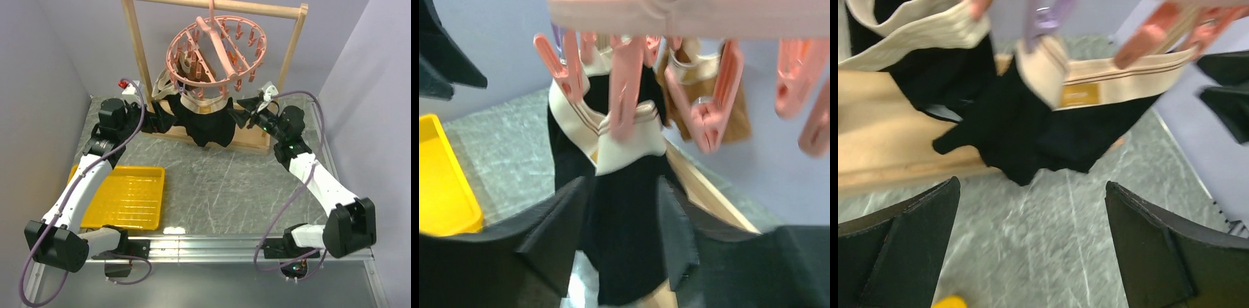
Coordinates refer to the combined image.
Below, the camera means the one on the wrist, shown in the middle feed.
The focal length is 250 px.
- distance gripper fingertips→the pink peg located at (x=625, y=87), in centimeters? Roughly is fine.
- Approx. 6 centimeters
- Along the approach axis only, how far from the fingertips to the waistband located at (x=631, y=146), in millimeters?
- Approx. 35 millimeters
